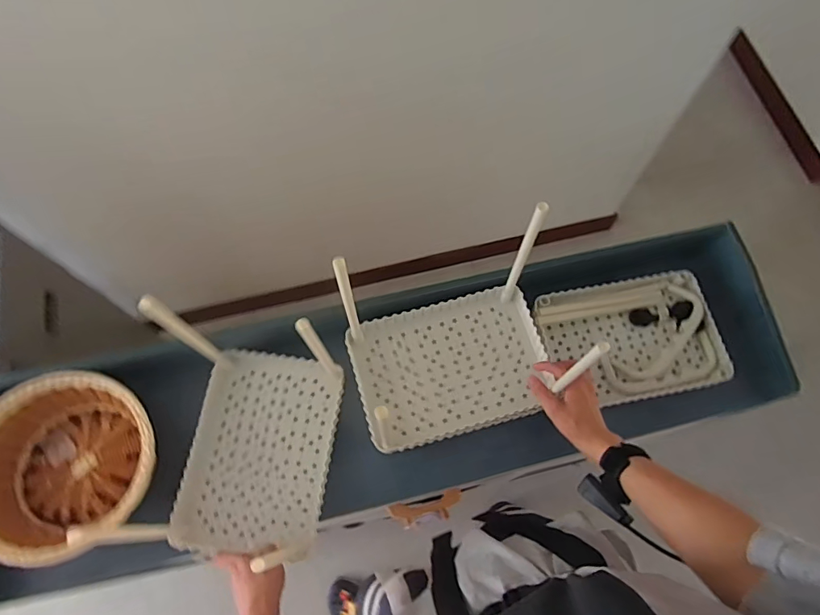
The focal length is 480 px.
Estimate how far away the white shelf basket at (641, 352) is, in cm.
78.9
